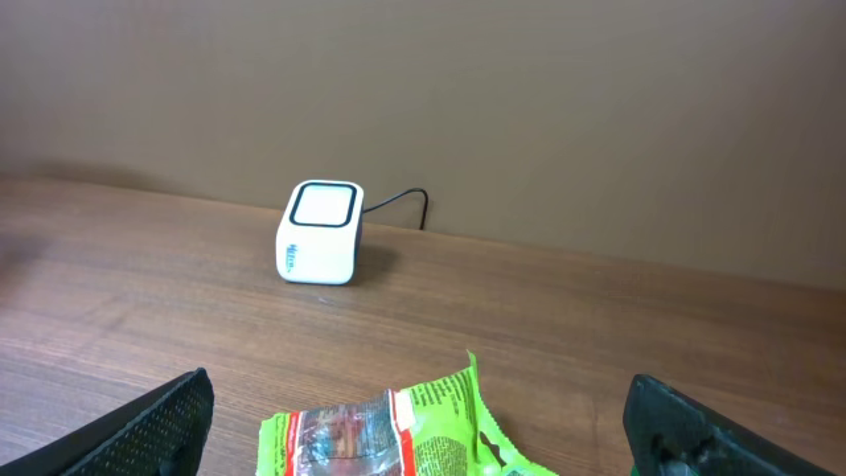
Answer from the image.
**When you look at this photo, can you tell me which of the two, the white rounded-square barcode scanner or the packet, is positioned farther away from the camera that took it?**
the white rounded-square barcode scanner

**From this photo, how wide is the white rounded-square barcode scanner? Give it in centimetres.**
9.3cm

